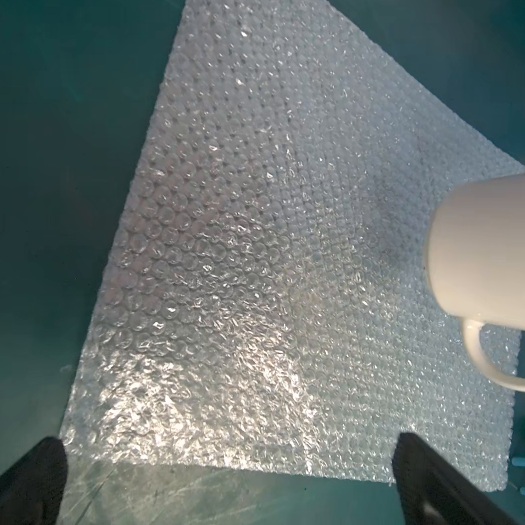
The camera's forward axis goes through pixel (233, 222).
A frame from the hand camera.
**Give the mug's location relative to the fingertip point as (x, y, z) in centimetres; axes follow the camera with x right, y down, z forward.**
(13.5, -4.0, 5.9)

